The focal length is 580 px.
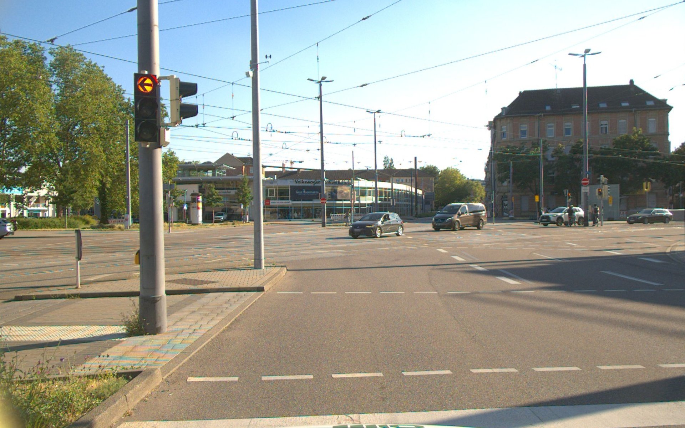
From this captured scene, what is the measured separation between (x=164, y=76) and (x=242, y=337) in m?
3.34

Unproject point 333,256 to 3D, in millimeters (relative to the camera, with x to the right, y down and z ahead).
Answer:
(-506, 1532, 20323)

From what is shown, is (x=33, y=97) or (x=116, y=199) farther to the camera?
(x=116, y=199)

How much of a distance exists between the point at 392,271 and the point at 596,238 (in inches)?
739

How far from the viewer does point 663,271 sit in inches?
632

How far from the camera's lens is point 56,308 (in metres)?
9.94

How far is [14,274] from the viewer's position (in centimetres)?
1563

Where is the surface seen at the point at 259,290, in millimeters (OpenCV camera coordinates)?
(-1730, 1503, 11299)

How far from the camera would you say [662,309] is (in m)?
9.60

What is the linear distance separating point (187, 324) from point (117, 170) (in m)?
68.0

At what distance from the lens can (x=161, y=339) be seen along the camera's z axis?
7.09m

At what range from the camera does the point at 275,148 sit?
35.7m

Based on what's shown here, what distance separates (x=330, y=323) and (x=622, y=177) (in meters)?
80.6

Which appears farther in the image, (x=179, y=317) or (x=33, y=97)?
(x=33, y=97)

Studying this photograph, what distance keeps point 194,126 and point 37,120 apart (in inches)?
1470

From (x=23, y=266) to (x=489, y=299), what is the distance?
14845 millimetres

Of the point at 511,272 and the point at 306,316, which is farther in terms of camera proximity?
the point at 511,272

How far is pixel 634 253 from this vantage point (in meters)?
22.2

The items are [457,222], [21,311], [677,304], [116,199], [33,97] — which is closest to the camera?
[21,311]

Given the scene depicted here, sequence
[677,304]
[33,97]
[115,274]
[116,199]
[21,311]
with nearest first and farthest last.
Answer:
[21,311] < [677,304] < [115,274] < [33,97] < [116,199]

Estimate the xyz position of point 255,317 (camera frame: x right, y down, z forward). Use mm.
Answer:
(-1385, 1525, 8614)

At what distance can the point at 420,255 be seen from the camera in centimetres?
2048

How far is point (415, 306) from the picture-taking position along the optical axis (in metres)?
9.97
